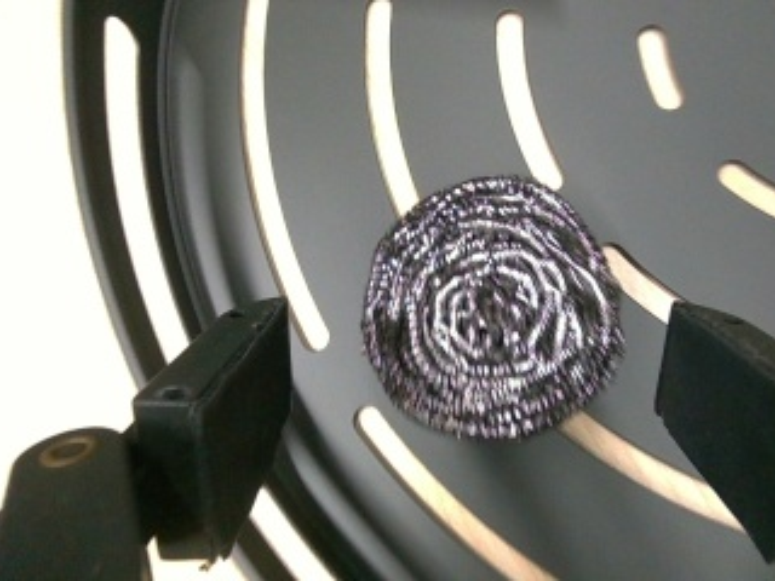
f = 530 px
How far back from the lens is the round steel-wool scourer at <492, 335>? Roughly 10.8 cm.
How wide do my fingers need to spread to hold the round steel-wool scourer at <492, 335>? I'd put it at 5.4 cm.
